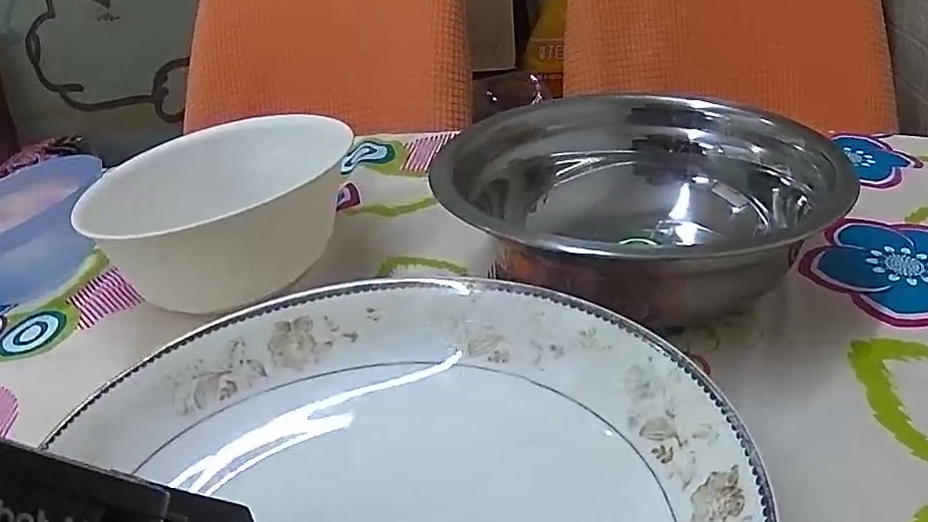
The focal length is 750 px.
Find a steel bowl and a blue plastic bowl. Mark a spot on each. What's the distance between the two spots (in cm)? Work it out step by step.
Steel bowl: at (663, 209), depth ≈ 26.9 cm
Blue plastic bowl: at (6, 245), depth ≈ 25.9 cm
Gap across the image ≈ 26.9 cm
Depth gap = 26.9 - 25.9 = 1.0 cm
Total distance = sqrt(gap across the image^2 + depth gap^2) = sqrt(26.9^2 + 1.0^2) = 26.9 cm
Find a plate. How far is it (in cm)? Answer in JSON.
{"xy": [518, 503], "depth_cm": 16.2}
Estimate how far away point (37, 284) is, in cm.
28.5
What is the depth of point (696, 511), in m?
0.14
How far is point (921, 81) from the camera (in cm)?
90.2
